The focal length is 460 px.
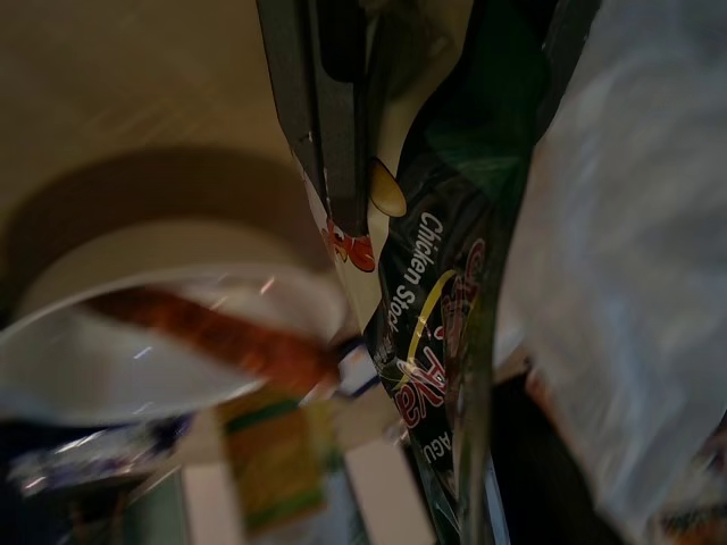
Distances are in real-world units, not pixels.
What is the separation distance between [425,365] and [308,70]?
6.4 cm

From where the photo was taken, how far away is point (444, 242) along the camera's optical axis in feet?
0.257

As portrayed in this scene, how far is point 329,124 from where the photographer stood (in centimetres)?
7.0

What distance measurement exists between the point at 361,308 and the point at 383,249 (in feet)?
0.094

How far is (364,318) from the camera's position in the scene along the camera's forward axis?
11.9cm

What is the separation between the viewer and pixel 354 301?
0.120 meters

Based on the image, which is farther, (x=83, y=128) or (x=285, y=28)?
(x=83, y=128)

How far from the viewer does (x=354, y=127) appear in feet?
0.230

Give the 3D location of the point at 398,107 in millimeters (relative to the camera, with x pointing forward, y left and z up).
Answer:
(71, -5, 25)

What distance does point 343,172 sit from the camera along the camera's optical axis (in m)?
0.078

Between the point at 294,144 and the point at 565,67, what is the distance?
42 mm

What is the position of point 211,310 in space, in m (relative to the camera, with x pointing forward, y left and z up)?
(0.237, 0.079, -0.022)

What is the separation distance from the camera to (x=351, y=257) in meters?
0.105

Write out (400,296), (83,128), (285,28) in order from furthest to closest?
(83,128), (400,296), (285,28)

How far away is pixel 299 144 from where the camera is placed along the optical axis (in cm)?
7.5

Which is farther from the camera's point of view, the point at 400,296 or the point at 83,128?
the point at 83,128
